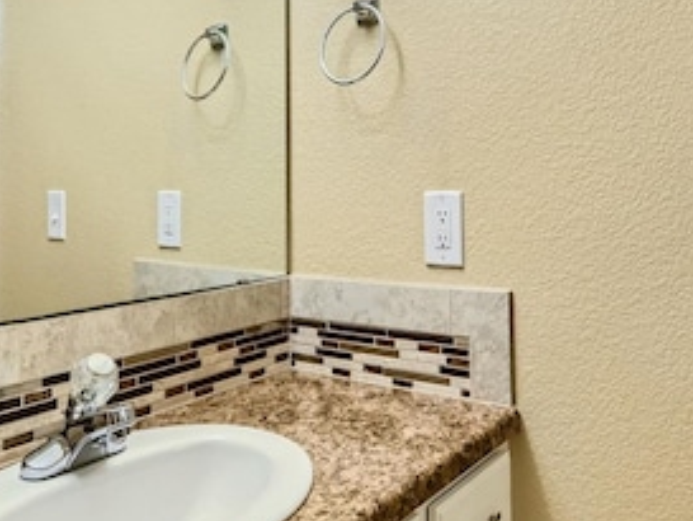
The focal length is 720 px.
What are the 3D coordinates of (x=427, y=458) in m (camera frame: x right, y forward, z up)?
(0.11, 0.99, -0.26)

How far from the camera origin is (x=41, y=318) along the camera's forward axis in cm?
104

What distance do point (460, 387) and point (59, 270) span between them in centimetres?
67

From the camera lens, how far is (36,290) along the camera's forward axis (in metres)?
1.06

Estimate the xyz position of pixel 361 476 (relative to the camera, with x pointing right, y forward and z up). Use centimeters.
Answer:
(2, 94, -27)

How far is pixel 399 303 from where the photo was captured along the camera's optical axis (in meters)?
1.31

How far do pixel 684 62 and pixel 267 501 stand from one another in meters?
0.82

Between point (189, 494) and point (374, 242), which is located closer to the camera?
point (189, 494)

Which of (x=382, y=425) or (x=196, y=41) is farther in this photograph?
(x=196, y=41)

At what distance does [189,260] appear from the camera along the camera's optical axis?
52.1 inches

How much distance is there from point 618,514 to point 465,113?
0.67 m

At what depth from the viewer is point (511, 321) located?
1196 millimetres

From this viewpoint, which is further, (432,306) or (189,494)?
(432,306)

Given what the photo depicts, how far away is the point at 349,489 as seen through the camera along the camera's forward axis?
902 millimetres

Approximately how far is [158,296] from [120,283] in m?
0.07

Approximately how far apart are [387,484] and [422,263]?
0.46 meters

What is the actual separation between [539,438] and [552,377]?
10cm

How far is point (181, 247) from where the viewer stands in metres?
1.32

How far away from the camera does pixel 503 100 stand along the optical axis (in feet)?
3.84

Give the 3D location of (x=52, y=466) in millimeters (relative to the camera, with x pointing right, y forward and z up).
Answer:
(-370, 939, -254)

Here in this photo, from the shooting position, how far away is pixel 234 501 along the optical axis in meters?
1.01
